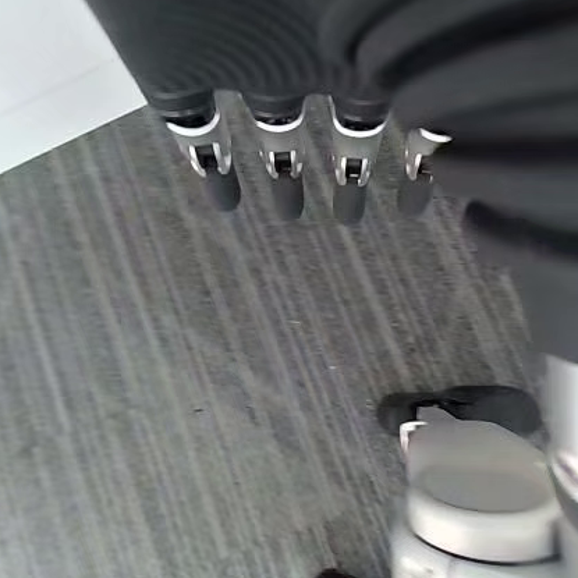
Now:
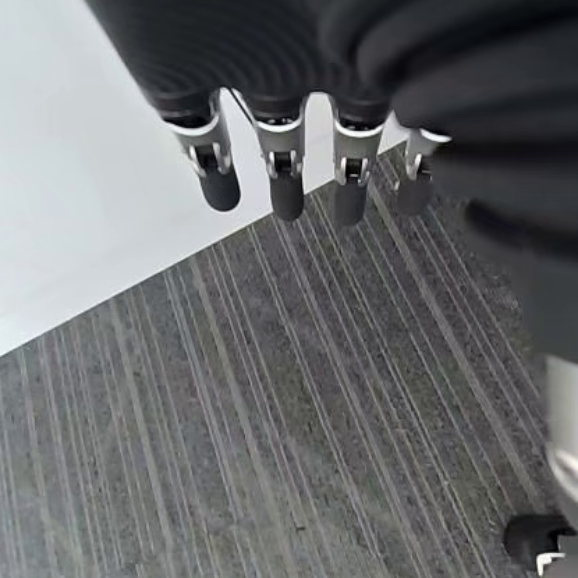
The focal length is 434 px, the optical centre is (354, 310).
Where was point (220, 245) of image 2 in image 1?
[113, 126]
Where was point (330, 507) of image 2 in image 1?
[227, 391]
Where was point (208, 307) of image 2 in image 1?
[101, 195]
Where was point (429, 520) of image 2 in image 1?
[315, 399]
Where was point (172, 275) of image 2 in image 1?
[59, 156]
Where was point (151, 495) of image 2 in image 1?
[45, 382]
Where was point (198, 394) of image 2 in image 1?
[93, 285]
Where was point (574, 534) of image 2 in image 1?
[432, 404]
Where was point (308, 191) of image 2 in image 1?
hidden
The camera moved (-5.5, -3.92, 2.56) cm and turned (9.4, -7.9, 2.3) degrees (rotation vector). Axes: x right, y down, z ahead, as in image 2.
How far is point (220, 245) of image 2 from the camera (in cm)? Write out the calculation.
In image 1: (113, 126)
Lens distortion: small
Without the rotation = (113, 126) rotated by (-9.4, 7.9, -2.3) degrees = (191, 221)
Parallax in x = 191 − 220 = -29 px
Pixels from centre = 191 − 354 = -163 px
Depth = (focal length × move right − pixels from centre × move ahead) ÷ parallax = (434 × (-5.5) − (-163) × 2.56) ÷ (-29) = (-2387 − (-417.28)) ÷ (-29) = -1969.72 ÷ (-29) = 67.9 cm
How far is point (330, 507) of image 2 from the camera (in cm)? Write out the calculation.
In image 1: (227, 391)
Lens distortion: small
Without the rotation = (227, 391) rotated by (-9.4, 7.9, -2.3) degrees = (290, 468)
Parallax in x = 290 − 330 = -40 px
Pixels from centre = 290 − 354 = -64 px
Depth = (focal length × move right − pixels from centre × move ahead) ÷ parallax = (434 × (-5.5) − (-64) × 2.56) ÷ (-40) = (-2387 − (-163.84)) ÷ (-40) = -2223.16 ÷ (-40) = 55.6 cm
